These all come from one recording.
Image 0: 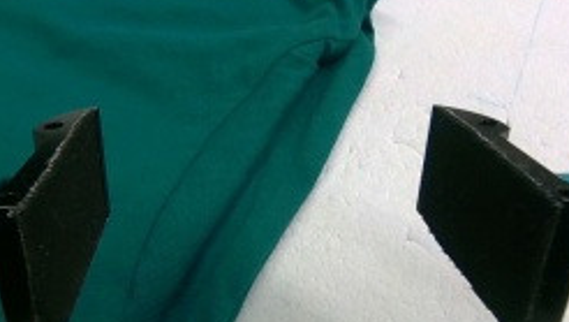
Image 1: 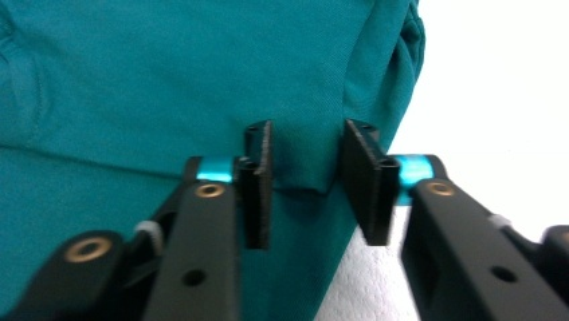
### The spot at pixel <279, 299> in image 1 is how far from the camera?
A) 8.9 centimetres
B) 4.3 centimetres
A)

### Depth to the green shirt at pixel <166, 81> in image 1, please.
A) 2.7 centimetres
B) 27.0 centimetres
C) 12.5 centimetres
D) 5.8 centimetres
C)

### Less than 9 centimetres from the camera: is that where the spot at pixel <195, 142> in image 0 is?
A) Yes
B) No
B)

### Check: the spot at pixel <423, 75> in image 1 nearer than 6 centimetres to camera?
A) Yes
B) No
B)

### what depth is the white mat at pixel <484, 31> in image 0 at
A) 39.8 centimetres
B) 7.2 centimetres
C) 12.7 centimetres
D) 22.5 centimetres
D)

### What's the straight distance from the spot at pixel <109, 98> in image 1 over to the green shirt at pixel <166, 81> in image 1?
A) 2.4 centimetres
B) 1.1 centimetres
A)

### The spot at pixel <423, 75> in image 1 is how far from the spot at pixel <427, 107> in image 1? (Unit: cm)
1.9 centimetres

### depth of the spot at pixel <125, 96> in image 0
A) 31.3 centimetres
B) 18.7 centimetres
B)

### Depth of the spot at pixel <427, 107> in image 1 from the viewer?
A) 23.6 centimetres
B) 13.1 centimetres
B)

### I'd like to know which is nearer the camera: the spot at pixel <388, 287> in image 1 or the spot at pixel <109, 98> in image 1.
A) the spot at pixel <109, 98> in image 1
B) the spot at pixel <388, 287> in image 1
B)

